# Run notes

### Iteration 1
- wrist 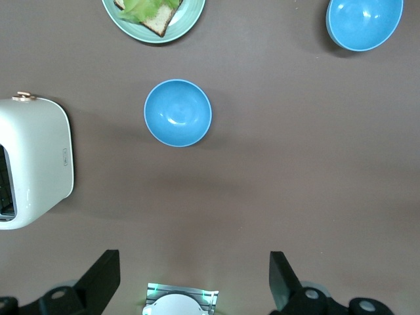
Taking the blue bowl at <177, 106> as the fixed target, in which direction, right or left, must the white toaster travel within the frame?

Right.


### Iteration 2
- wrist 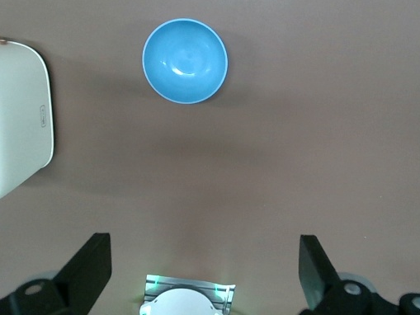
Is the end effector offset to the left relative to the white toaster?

Nope.

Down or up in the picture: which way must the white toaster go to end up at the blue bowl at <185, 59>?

Up.

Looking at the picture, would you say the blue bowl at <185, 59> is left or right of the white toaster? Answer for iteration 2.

Right.

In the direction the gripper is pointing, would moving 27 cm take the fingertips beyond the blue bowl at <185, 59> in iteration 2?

Nope.

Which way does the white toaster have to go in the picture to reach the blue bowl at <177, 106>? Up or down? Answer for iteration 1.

Up.

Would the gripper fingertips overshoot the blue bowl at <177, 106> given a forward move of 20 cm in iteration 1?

Nope.

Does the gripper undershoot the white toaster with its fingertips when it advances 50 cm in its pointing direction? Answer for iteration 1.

Nope.

